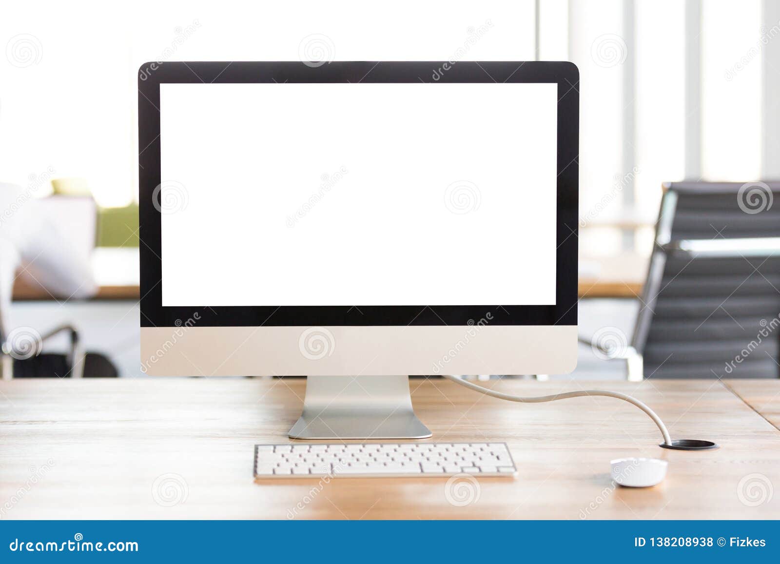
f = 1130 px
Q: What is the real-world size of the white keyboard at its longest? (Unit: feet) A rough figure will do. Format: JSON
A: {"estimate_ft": 1}
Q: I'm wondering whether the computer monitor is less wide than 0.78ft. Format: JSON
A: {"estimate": false}
